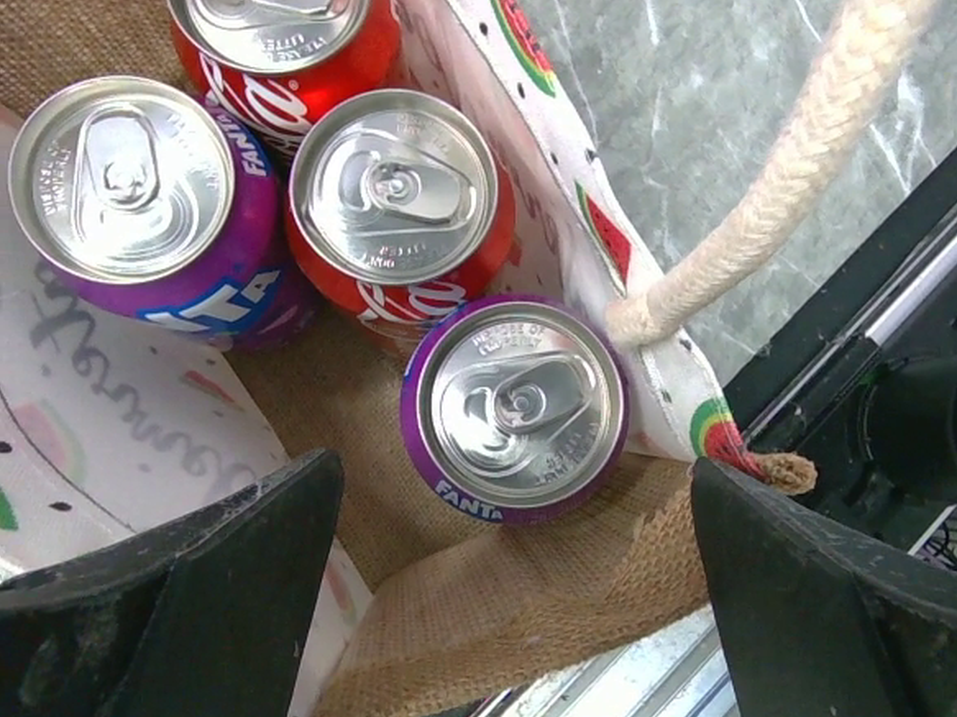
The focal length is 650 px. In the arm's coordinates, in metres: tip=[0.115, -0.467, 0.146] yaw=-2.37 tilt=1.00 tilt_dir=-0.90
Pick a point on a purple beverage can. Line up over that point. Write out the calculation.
Purple beverage can: at (146, 194)
Going straight down, the gripper lands at: (518, 472)
Offset right in the image ≈ -0.096 m
Offset up in the image ≈ 0.069 m
Image right, in the arm's axes = (cos(yaw), sin(yaw)) = (cos(-2.37), sin(-2.37)) = (-0.717, -0.697)
Image up, in the arm's axes = (-sin(yaw), cos(yaw)) = (0.697, -0.717)
Move = offset right × image right + offset up × image up = -0.096 × (-0.717, -0.697) + 0.069 × (0.697, -0.717) = (0.117, 0.017) m
Target = tip + move = (0.115, -0.467) + (0.117, 0.017) = (0.232, -0.450) m
Distance to move = √(0.117² + 0.017²) = 0.118 m
Already lined up (within 0.02 m)? 0.118 ≥ 0.02, so no
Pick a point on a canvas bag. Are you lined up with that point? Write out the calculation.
Canvas bag: at (540, 616)
Going straight down, the gripper lands at: (518, 472)
Offset right in the image ≈ 0.005 m
Offset up in the image ≈ -0.034 m
Image right, in the arm's axes = (cos(yaw), sin(yaw)) = (cos(-2.37), sin(-2.37)) = (-0.717, -0.697)
Image up, in the arm's axes = (-sin(yaw), cos(yaw)) = (0.697, -0.717)
Move = offset right × image right + offset up × image up = 0.005 × (-0.717, -0.697) + (-0.034) × (0.697, -0.717) = (-0.027, 0.021) m
Target = tip + move = (0.115, -0.467) + (-0.027, 0.021) = (0.088, -0.446) m
Distance to move = √((-0.027)² + 0.021²) = 0.034 m
Lined up (within 0.02 m)? 0.034 ≥ 0.02, so no
